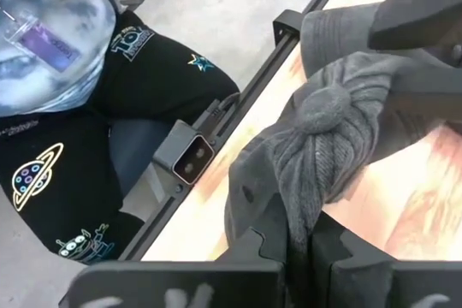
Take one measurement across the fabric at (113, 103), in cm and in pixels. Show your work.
Actual size ≈ 53.4 cm
Edges: (27, 224), (162, 36)
Size in the image = sqrt((162 - 27)^2 + (224 - 36)^2) = 231 px
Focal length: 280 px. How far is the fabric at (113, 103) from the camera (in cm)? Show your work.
Depth = focal length * actual size / size in the image = 280 * 53.4 / 231 = 64.7 cm
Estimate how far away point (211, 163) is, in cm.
29.5
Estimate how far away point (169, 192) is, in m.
0.29
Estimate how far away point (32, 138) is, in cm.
60.9
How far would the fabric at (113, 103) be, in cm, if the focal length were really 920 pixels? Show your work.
Depth = focal length * actual size / size in the image = 920 * 53.4 / 231 = 212.7 cm
